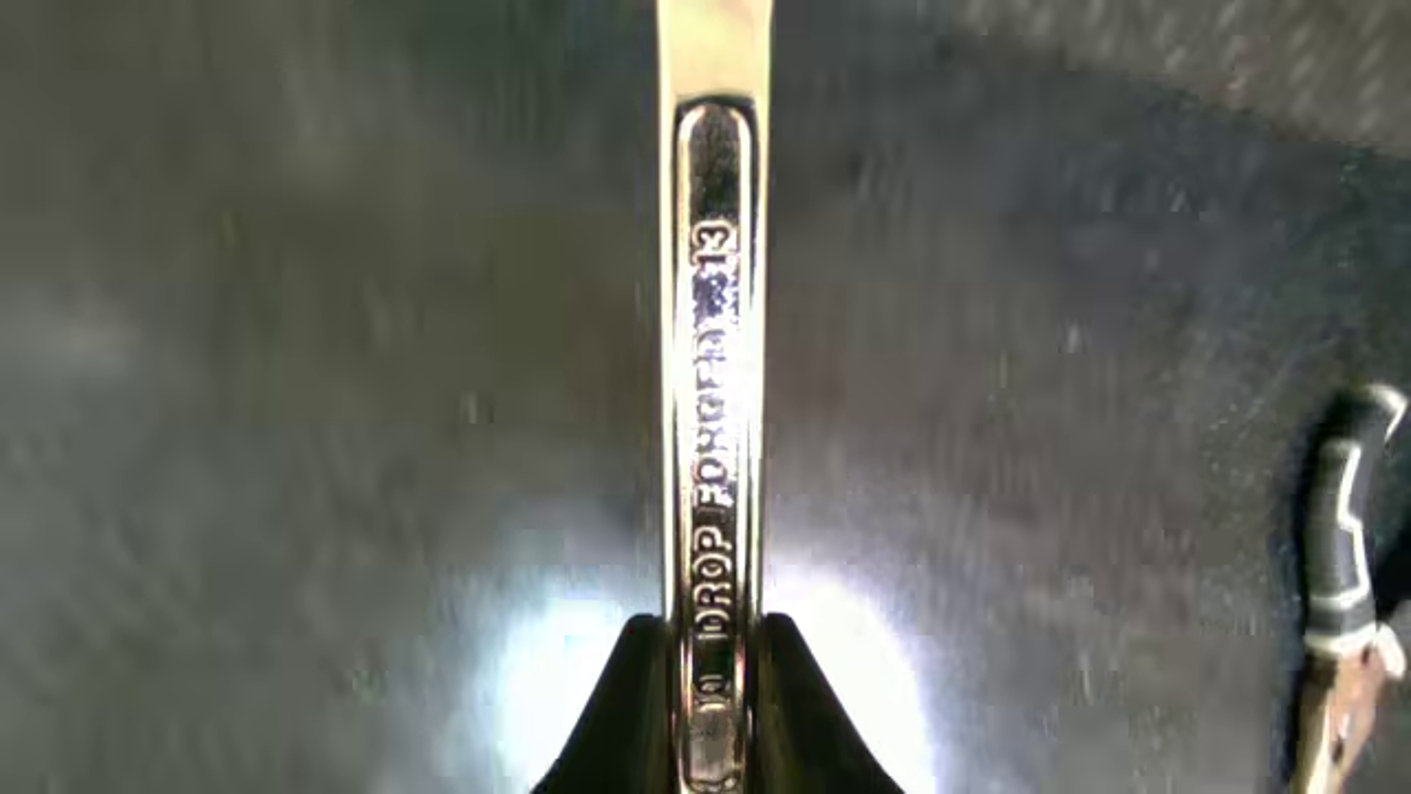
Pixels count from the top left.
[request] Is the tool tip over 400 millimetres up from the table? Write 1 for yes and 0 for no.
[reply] 0
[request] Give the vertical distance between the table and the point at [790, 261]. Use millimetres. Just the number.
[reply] 0
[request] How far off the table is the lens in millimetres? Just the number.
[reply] 267
